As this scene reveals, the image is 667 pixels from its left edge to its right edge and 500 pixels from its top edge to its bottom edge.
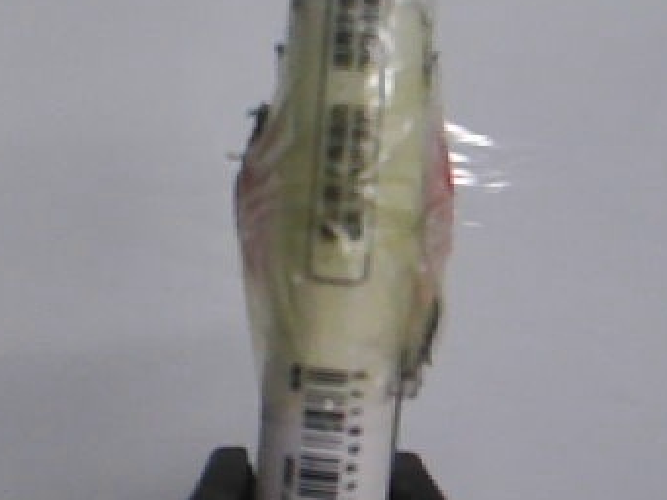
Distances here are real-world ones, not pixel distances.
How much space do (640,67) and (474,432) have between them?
10.4 cm

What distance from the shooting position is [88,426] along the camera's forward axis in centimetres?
22.9

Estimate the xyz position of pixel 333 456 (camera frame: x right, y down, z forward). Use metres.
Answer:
(0.000, 0.019, 0.090)

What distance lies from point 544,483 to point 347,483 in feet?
0.591

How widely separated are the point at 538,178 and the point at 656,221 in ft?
0.117

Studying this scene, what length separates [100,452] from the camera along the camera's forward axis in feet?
0.754

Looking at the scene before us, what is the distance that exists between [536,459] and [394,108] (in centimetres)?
18.9

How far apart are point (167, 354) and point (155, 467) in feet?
0.091

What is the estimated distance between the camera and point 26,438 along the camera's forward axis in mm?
226

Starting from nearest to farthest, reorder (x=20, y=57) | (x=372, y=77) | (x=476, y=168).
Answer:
(x=372, y=77), (x=20, y=57), (x=476, y=168)

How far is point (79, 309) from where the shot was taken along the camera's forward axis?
0.226 meters

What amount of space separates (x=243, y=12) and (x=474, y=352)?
0.338 ft

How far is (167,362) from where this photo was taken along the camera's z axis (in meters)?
0.232

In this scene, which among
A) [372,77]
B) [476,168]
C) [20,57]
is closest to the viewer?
[372,77]

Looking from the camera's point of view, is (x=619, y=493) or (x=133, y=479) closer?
(x=133, y=479)

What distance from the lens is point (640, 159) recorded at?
25.6 centimetres

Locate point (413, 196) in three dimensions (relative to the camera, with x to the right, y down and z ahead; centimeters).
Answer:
(0.7, -0.5, 8.8)

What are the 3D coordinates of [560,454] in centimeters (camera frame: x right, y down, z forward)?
(6.0, 5.4, 25.7)

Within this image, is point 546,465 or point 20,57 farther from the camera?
point 546,465

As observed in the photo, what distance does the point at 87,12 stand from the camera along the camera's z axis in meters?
0.220

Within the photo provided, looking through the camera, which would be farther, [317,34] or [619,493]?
[619,493]

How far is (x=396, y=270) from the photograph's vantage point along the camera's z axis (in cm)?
8.8

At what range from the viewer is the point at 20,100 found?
8.61 inches
